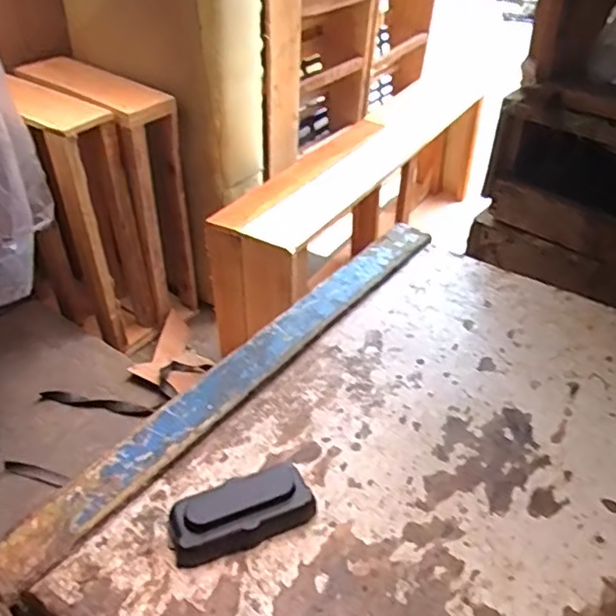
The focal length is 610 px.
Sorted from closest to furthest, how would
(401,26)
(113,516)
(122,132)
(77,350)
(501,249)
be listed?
(113,516) → (501,249) → (122,132) → (77,350) → (401,26)

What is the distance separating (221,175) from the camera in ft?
5.349

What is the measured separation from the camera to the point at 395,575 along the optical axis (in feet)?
1.419

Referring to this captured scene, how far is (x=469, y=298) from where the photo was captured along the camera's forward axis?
0.686 meters

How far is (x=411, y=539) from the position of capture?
1.488 feet

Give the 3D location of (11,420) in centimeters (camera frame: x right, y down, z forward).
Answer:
(-68.9, 26.2, 141.6)

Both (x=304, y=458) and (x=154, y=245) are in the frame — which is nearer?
(x=304, y=458)

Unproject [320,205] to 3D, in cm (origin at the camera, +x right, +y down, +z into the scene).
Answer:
(3.2, -24.9, 147.3)

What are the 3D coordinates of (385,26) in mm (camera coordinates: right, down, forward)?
(294, -1068, 2294)

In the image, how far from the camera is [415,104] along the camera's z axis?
2.046m

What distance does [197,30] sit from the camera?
1.376 meters

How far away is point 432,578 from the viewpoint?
1.411 feet

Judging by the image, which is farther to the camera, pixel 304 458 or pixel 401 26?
pixel 401 26

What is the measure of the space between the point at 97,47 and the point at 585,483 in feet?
4.821

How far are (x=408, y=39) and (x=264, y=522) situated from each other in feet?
7.495

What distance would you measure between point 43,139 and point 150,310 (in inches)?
22.16

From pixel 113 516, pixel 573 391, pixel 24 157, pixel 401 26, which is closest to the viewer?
pixel 113 516

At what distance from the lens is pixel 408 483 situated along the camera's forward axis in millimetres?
494

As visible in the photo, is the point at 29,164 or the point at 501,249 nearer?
the point at 501,249

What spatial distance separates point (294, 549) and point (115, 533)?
0.135m

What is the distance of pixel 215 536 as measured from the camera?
43.7cm

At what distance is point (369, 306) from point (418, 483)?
230 millimetres

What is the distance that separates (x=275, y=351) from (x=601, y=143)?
463mm
